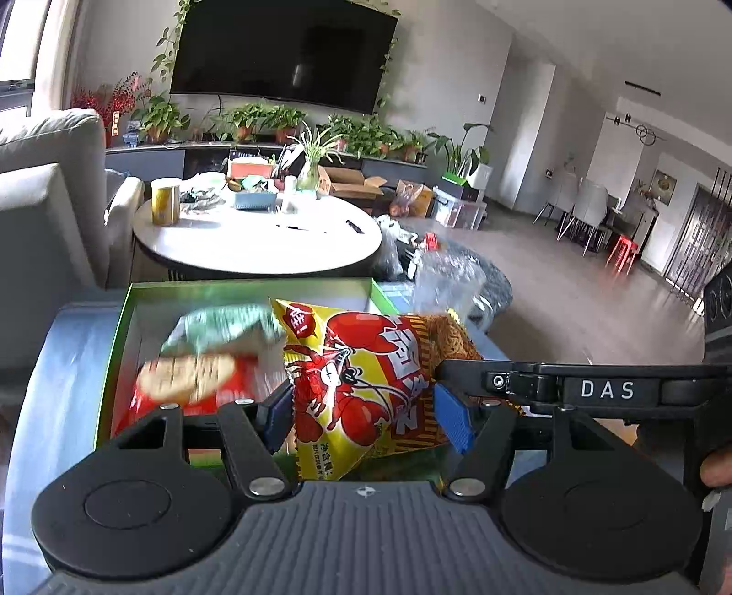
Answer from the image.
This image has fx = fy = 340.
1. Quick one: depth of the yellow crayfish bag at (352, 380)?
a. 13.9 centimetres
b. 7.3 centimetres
a.
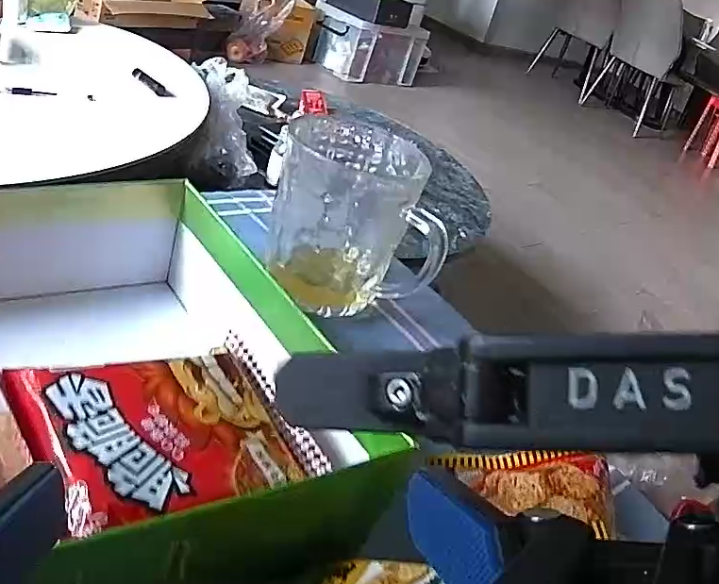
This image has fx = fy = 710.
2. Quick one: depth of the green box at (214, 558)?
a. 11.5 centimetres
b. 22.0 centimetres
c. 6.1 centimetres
b.
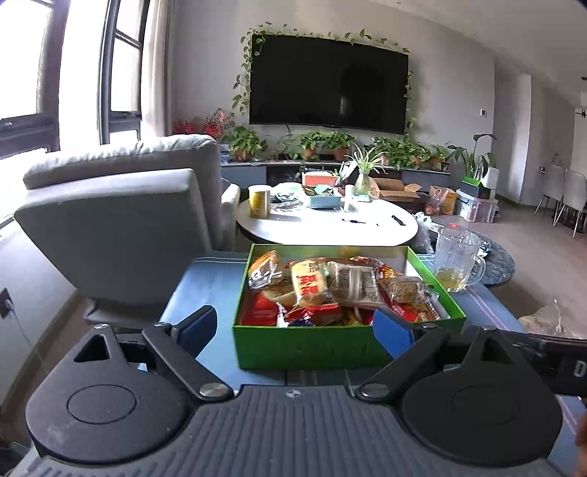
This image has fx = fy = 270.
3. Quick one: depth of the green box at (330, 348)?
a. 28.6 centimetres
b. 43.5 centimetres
a.
